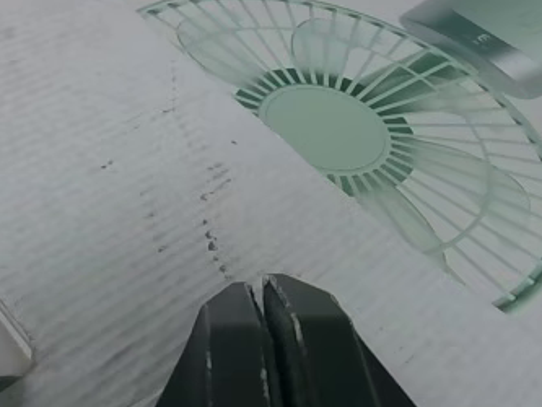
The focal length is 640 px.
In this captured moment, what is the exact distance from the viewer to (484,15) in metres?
0.210

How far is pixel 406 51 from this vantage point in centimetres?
18.3

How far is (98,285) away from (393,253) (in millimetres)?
56

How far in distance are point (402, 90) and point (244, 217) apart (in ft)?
0.217

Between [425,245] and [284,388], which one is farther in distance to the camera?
[425,245]

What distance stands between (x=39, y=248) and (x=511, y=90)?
0.437ft

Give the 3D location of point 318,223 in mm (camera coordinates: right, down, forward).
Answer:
(9, 4, 128)

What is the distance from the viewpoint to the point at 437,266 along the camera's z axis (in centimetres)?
12.7

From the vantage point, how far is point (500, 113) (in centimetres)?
17.3

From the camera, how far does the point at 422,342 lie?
113 mm

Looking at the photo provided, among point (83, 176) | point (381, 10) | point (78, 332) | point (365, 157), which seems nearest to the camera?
point (78, 332)

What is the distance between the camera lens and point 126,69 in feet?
0.477

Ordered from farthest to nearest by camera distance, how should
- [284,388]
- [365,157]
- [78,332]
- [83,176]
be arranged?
[365,157]
[83,176]
[78,332]
[284,388]

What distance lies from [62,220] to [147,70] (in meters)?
0.049

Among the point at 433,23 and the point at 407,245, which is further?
the point at 433,23

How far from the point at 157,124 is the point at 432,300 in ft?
0.214

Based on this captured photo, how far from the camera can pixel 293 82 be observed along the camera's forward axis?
0.160 meters

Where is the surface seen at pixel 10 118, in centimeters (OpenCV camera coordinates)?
(-5.2, -1.7, 12.6)

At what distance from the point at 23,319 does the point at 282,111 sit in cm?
7.8

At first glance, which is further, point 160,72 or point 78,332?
point 160,72

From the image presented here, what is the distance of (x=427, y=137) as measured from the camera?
157 millimetres

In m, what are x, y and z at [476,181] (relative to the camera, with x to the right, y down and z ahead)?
(0.045, -0.004, 0.150)

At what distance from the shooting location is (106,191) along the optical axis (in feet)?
0.394
